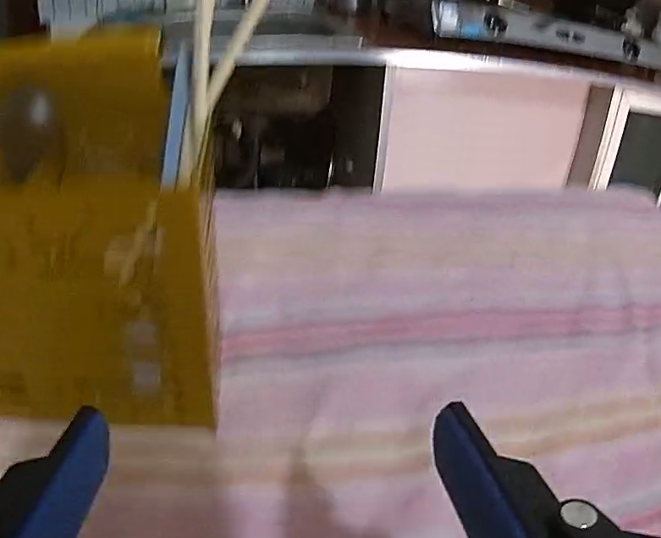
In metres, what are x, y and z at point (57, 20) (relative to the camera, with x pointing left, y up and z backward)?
(0.736, 0.693, -1.178)

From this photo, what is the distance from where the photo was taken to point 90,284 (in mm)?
177

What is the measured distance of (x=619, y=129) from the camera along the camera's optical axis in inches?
43.47

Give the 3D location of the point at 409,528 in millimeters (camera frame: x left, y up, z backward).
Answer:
(-35, -107, -198)

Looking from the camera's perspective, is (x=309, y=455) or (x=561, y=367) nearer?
(x=309, y=455)

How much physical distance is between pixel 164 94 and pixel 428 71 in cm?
84.9

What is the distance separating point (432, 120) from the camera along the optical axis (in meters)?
1.04

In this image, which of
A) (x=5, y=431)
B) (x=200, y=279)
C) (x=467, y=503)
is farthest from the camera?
(x=5, y=431)

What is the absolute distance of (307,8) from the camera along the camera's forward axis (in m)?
1.23

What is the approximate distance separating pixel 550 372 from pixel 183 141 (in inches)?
8.93

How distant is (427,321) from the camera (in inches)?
11.76

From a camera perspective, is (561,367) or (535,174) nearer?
(561,367)

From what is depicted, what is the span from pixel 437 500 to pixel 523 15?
41.93 inches

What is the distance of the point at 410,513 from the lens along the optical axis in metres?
0.20

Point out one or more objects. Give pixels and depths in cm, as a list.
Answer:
- holder (64, 297): 17.9 cm
- cloth (479, 323): 30.0 cm

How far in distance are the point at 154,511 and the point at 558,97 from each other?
46.98 inches

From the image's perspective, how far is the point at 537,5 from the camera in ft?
3.91

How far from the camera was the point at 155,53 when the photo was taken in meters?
0.20
